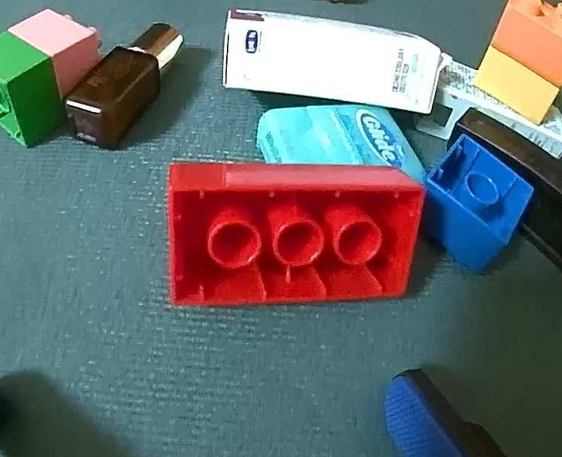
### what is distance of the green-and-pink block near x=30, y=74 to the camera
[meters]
0.127 meters

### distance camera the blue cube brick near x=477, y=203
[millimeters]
135 millimeters

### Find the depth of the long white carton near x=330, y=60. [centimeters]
14.7 centimeters

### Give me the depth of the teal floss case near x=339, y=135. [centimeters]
14.6 centimeters

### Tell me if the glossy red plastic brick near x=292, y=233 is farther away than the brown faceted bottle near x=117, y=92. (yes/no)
no

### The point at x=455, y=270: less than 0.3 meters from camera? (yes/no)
yes

